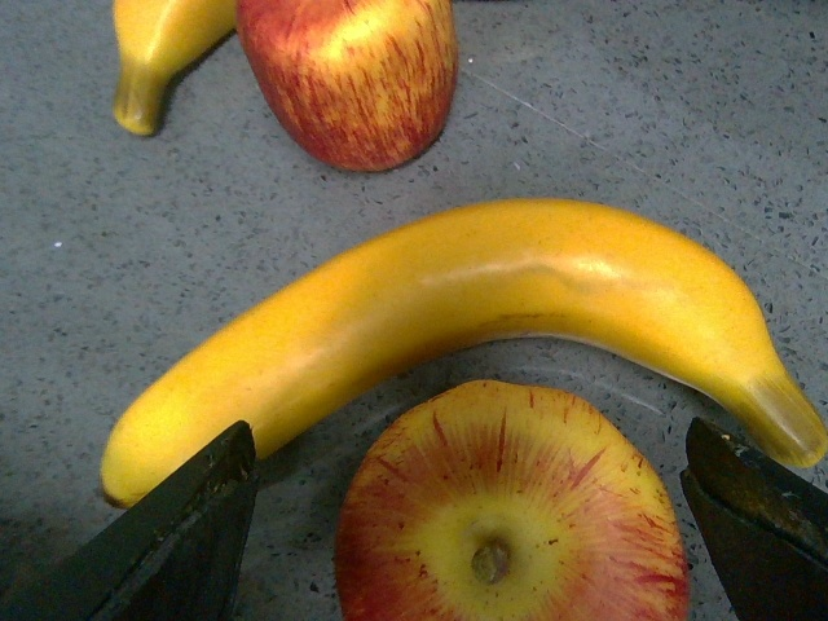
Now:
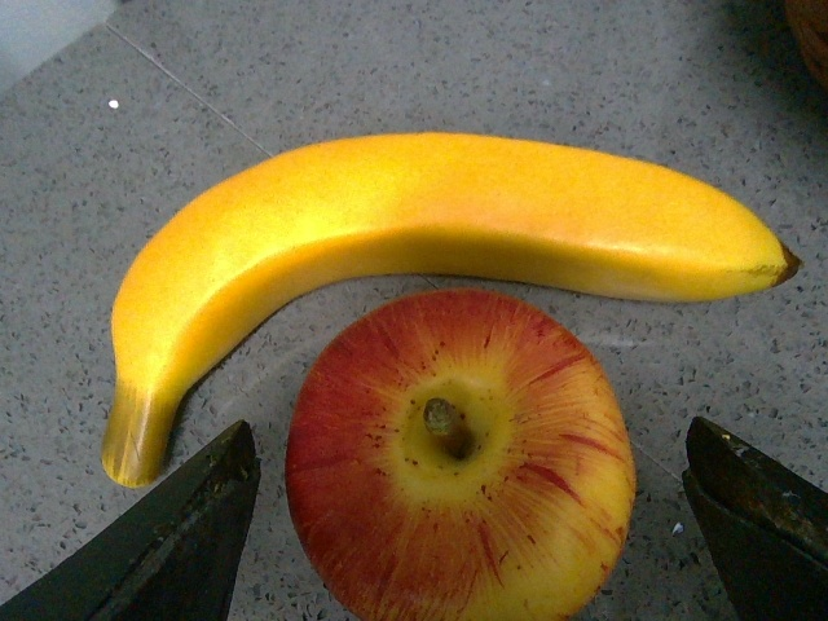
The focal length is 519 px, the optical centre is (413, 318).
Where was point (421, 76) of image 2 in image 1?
out of view
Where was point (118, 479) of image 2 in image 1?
[127, 125]
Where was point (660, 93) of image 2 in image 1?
out of view
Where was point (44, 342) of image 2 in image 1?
[59, 70]
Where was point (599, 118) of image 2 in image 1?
out of view
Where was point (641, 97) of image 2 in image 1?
out of view
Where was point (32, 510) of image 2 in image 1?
[65, 169]
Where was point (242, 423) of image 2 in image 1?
on the gripper
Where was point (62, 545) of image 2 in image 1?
[89, 185]
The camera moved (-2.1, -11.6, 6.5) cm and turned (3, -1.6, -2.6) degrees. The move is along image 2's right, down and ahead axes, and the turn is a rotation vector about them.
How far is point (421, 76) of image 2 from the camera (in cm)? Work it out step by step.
In image 1: out of view, so can't triangulate
Depth ~ 20.2 cm
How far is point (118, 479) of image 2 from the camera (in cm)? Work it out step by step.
In image 1: (127, 125)
Lens distortion: small
Without the rotation = (127, 125) rotated by (-3, 1.6, 2.6) degrees = (159, 146)
Disparity in y = 146 - 479 = -333 px
Pixels from centre = 146 - 318 = -172 px
Depth = (focal length * move down - pixels from centre * move ahead) / disparity = (519 * (-11.6) - (-172) * 6.5) / (-333) = (-6020.4 - (-1118)) / (-333) = -4902.4 / (-333) = 14.7 cm
